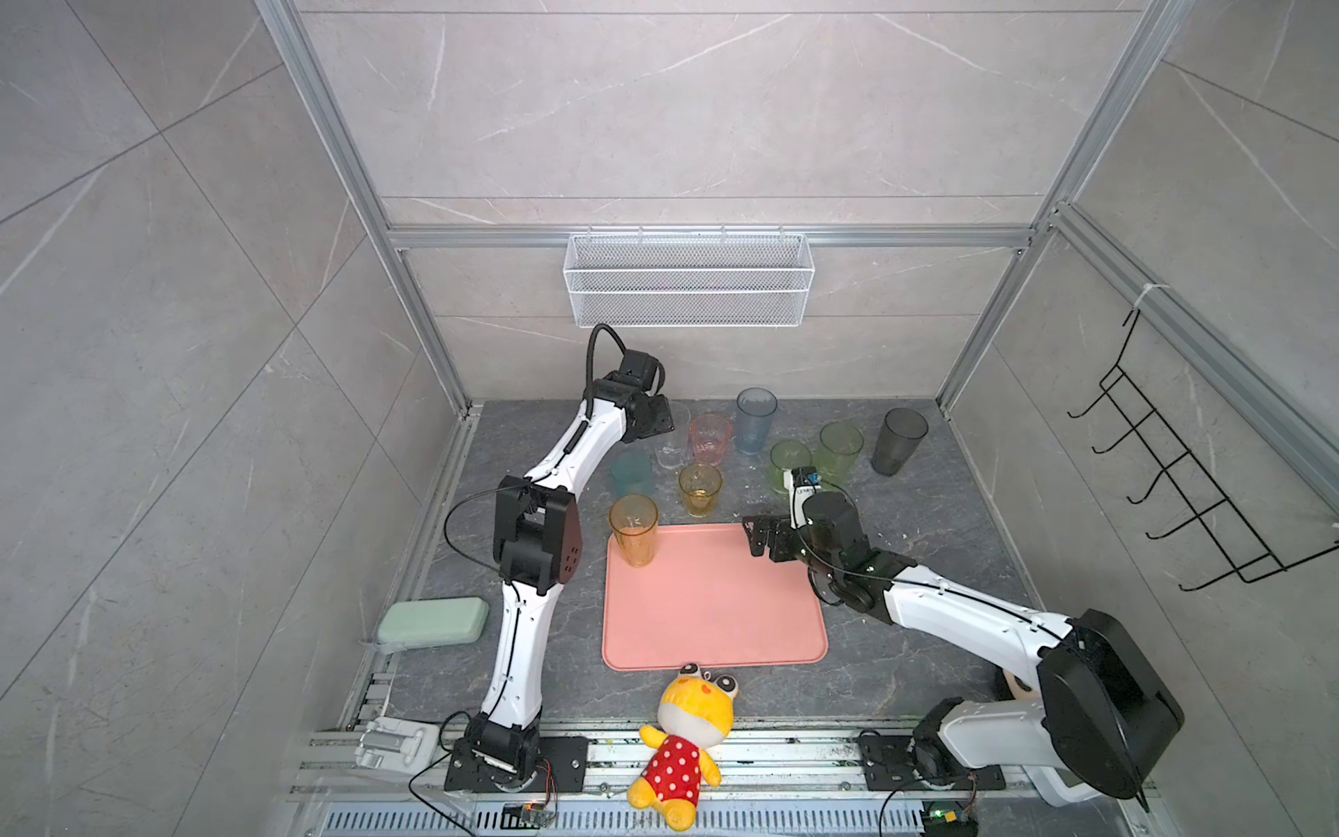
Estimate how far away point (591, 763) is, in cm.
75.9
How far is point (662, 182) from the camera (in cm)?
87.8
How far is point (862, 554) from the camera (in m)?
0.674
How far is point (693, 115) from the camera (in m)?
0.801
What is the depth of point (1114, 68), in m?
0.760
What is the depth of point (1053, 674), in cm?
42.7
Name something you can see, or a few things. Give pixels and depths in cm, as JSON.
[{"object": "clear glass", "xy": [669, 458], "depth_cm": 109.4}, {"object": "pink plastic tray", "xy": [702, 590], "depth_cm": 92.7}, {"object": "blue tall glass", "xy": [755, 411], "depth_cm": 103.4}, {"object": "tall green glass", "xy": [840, 446], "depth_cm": 99.8}, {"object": "white wire mesh basket", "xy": [605, 291], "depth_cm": 95.8}, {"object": "white digital scale", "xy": [1048, 781], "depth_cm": 70.1}]
